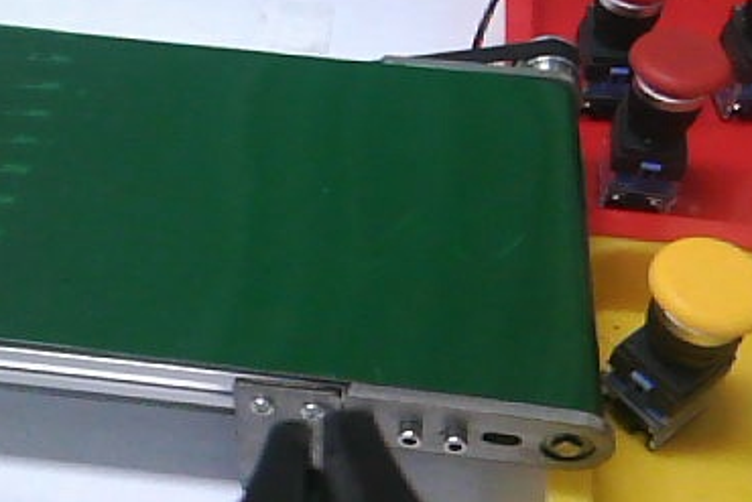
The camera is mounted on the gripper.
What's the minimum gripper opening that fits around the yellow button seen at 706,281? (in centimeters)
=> 3.5 cm
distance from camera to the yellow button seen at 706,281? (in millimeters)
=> 316 mm
